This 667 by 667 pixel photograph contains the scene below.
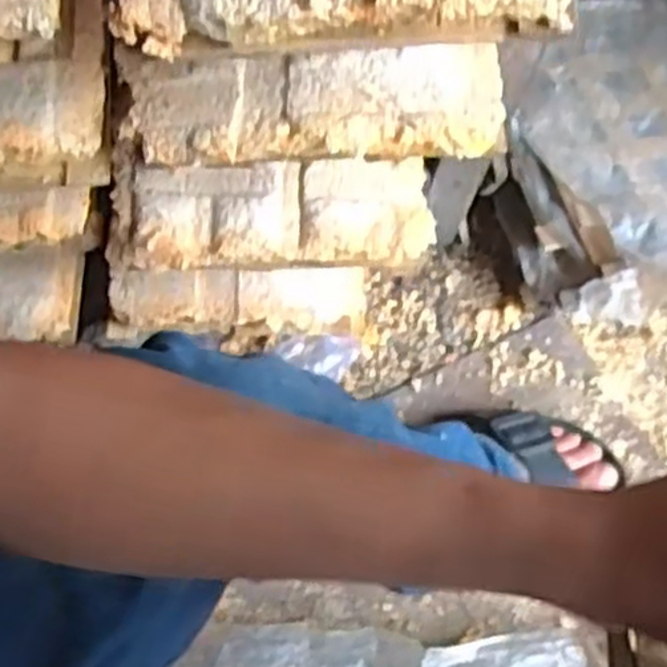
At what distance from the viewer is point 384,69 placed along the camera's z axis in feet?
1.808

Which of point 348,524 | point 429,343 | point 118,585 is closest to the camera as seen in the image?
point 348,524

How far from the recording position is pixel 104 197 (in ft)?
2.223

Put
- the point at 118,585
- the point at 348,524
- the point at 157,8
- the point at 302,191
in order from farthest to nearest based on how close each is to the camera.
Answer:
the point at 302,191 > the point at 157,8 > the point at 118,585 > the point at 348,524

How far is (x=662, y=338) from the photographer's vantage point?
97.0 cm

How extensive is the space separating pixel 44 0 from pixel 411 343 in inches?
22.75

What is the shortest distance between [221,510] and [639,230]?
26.52 inches

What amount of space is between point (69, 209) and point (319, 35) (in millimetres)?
300

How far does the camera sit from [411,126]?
534mm

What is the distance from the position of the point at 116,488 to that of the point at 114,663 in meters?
0.117

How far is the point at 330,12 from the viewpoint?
42.6cm

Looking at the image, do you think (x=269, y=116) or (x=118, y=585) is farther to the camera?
(x=269, y=116)

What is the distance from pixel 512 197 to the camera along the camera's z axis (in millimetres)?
951

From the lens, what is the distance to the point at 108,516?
33.9 centimetres

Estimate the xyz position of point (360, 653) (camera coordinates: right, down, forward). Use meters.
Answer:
(0.020, 0.255, 0.767)

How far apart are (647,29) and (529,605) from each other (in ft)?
2.053

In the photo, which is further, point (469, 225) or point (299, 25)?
point (469, 225)

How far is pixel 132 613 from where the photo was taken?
388 millimetres

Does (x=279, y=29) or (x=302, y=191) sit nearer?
(x=279, y=29)

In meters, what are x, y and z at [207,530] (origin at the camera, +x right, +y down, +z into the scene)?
(-0.046, 0.071, 0.337)

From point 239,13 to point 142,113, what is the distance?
149mm

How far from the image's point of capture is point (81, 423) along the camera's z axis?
32.6 cm

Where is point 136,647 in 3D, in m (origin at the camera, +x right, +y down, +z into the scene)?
(-0.087, 0.137, 0.411)
